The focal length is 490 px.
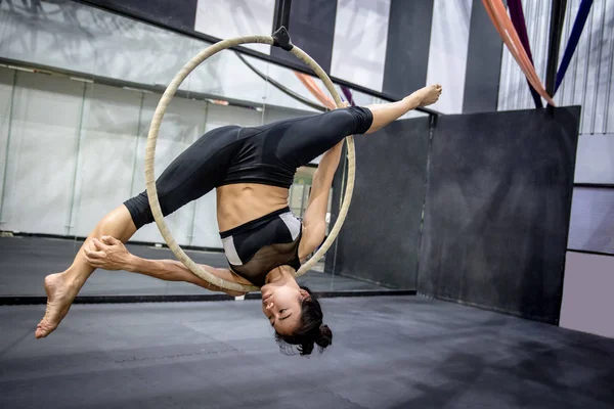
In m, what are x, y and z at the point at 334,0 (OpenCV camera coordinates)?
(0.29, -2.16, 5.14)

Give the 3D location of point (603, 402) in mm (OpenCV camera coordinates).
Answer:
(1893, 1265, 3102)

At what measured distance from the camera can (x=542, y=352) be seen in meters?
4.23

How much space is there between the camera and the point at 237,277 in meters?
2.38

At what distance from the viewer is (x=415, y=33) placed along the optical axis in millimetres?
5910

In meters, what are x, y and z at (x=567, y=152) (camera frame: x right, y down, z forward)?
(2.87, -0.57, 5.35)

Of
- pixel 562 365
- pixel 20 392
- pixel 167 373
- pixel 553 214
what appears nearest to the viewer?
pixel 20 392

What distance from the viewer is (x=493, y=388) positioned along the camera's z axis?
319cm

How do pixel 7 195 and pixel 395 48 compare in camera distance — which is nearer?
pixel 7 195

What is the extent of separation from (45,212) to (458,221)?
4.82m

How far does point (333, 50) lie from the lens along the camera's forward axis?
5172 mm

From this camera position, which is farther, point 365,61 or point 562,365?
point 365,61

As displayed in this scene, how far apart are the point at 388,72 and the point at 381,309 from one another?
2.83 metres

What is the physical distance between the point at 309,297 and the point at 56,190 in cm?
375

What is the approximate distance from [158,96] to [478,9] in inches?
170

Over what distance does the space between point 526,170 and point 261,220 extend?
14.6 feet

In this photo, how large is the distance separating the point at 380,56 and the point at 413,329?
318 cm

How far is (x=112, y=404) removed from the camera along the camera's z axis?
2.32 metres

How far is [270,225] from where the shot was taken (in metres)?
2.27

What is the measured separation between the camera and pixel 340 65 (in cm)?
532

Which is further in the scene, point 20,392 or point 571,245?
point 571,245

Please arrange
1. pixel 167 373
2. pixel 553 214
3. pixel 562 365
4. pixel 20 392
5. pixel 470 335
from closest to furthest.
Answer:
pixel 20 392 < pixel 167 373 < pixel 562 365 < pixel 470 335 < pixel 553 214

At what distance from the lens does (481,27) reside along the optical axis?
6488 mm
